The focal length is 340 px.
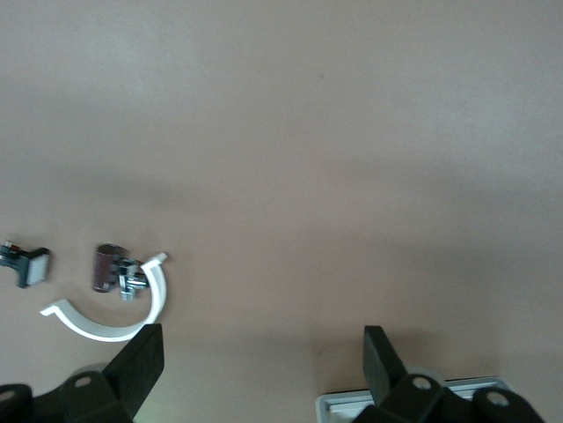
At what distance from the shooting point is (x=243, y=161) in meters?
0.43

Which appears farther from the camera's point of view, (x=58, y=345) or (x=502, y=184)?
(x=58, y=345)

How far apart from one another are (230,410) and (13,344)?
35.0 centimetres

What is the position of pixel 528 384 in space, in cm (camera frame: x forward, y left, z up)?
(52.0, -37.5, -26.0)

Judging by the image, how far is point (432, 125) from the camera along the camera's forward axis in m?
0.41

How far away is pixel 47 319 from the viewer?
504 mm

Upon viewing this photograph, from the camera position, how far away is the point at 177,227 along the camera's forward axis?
0.46m

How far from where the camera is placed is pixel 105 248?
455mm

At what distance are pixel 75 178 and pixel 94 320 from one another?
0.21 m

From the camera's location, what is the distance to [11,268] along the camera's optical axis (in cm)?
45.8

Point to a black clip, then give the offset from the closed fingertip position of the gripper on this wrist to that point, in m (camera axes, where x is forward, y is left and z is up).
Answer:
(25, 264), offset (0.282, 0.331, -0.003)

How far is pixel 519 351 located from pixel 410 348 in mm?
162

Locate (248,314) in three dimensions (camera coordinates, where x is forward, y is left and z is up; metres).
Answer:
(0.493, 0.052, -0.143)

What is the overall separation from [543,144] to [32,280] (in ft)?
2.25

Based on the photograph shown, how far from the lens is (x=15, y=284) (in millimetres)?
487

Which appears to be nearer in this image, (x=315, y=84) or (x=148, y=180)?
(x=315, y=84)

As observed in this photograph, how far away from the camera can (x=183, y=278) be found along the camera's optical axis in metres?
0.48

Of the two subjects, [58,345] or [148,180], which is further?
[58,345]
